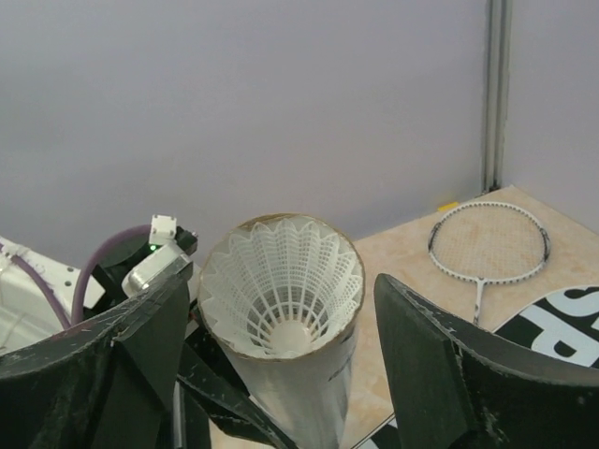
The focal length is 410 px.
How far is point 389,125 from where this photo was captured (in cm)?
79.3

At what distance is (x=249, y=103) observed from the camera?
0.699 meters

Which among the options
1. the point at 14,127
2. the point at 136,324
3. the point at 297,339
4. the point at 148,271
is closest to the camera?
the point at 136,324

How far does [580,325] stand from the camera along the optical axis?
0.547 meters

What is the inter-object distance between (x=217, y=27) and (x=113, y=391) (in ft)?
2.123

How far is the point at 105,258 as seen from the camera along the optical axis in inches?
14.84

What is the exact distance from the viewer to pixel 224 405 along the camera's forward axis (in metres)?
0.292

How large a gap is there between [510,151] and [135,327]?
90.2 cm

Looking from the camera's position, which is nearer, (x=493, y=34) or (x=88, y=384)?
(x=88, y=384)

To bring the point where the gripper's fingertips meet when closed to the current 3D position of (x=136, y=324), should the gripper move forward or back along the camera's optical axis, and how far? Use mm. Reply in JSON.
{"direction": "back", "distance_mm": 52}

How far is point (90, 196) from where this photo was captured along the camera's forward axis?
70.4cm

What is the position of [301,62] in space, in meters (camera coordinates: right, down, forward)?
(0.004, -0.276, 0.688)

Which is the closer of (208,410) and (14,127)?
(208,410)

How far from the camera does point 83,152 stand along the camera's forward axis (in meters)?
0.664

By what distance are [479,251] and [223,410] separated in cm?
58.3

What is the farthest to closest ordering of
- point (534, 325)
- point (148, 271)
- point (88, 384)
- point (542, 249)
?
point (542, 249)
point (534, 325)
point (148, 271)
point (88, 384)

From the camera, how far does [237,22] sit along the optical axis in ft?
2.071

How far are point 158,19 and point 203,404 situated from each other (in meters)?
0.551

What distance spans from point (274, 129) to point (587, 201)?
0.558 metres

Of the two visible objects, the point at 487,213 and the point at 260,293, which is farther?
the point at 487,213

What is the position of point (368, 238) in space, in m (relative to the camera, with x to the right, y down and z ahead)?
(0.140, 0.028, 0.831)

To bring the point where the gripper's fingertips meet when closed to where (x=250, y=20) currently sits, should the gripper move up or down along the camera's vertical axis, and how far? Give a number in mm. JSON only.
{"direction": "up", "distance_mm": 343}

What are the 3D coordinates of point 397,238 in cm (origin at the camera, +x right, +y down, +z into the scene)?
(19.4, 2.7, 81.0)

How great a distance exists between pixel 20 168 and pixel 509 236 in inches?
33.65

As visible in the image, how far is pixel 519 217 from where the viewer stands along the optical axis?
783mm

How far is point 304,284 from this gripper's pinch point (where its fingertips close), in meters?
0.032

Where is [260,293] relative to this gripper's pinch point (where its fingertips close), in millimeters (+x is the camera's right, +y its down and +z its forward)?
(-9, 9, 28)
